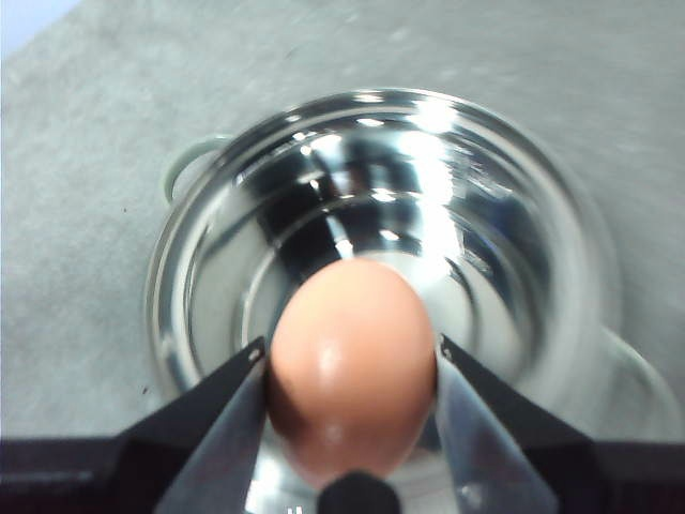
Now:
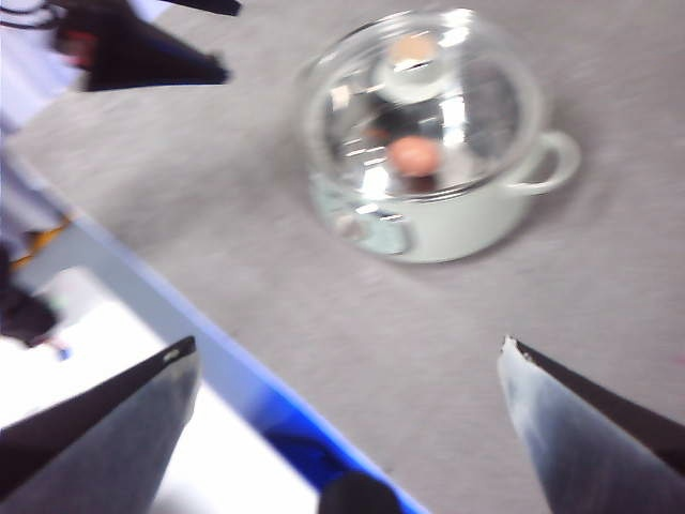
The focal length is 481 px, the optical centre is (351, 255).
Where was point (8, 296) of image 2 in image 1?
out of view
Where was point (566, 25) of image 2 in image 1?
[592, 66]
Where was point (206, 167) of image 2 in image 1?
[50, 289]
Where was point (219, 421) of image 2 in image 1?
out of view
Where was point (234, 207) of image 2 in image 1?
[84, 364]
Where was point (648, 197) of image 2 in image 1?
out of view
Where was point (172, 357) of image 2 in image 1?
on the gripper
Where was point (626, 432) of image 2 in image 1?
on the gripper
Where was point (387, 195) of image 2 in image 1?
[283, 486]
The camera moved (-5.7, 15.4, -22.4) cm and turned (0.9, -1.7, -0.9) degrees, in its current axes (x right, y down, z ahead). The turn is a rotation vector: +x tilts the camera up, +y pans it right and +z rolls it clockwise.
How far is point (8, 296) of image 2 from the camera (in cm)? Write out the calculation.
In image 1: out of view, so can't triangulate
Depth by eye ≈ 50.5 cm
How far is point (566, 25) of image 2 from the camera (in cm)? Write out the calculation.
In image 1: (592, 66)
Lens distortion: small
Without the rotation = (592, 66) rotated by (-0.9, 1.7, 0.9) degrees = (612, 76)
Shift in y = 76 - 25 = 51 px
Pixels from centre = 76 - 255 = -179 px
Depth = (focal length * move down - pixels from centre * move ahead) / shift = (481 * 15.4 - (-179) * (-22.4)) / 51 = (7407.4 - 4009.6) / 51 = 3397.8 / 51 = 66.6 cm
